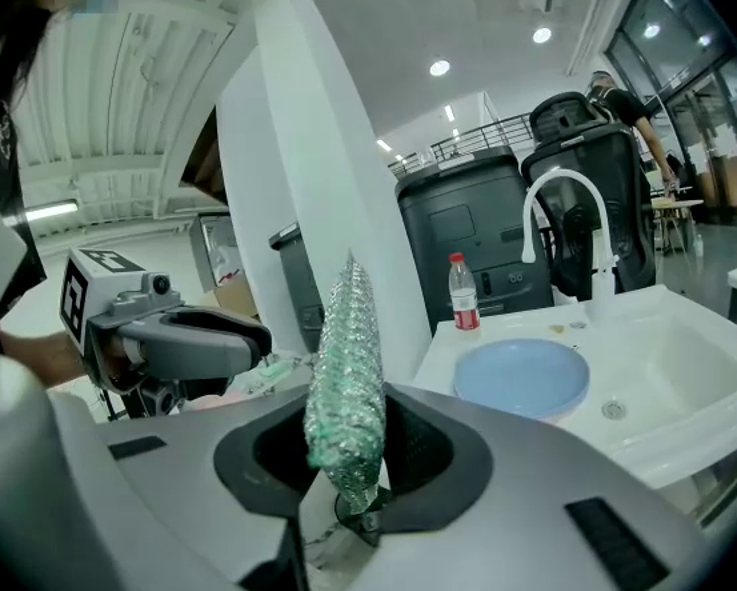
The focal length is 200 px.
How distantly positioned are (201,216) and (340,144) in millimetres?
1977

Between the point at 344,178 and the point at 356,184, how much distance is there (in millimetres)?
35

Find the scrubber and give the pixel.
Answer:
(345, 368)

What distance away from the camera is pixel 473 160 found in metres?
0.577

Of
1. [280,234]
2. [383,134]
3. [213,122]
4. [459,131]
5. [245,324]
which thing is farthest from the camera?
[383,134]

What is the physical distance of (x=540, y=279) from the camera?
0.658 m

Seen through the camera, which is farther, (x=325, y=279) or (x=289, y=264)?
(x=289, y=264)

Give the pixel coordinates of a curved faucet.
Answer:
(603,280)

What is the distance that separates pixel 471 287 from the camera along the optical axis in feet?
1.537

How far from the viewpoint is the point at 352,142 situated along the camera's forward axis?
0.421 m

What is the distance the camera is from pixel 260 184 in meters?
1.112

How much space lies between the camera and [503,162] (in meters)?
0.590

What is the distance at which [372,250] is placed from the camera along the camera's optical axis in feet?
1.435

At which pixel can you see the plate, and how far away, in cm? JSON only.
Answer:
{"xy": [523, 376], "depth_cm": 33.0}

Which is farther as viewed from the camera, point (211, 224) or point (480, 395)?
point (211, 224)

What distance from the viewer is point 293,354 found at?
0.702m

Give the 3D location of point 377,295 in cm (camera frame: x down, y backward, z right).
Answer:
(0.0, -46.5, 2.2)

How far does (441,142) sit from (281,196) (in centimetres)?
532.4

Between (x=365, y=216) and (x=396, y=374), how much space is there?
0.400 m

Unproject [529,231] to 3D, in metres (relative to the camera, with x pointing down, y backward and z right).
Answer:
(-0.130, -0.352, 0.342)

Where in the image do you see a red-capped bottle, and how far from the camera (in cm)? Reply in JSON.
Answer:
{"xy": [461, 290], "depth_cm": 47.0}
